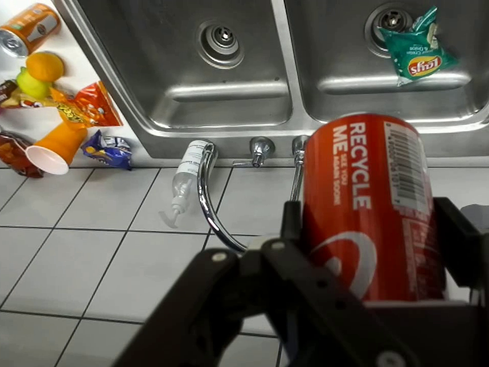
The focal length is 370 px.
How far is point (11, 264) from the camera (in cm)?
84.0
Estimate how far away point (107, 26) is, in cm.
74.8
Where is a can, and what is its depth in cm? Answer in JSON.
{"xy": [370, 227], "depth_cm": 13.2}
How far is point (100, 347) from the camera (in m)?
0.675
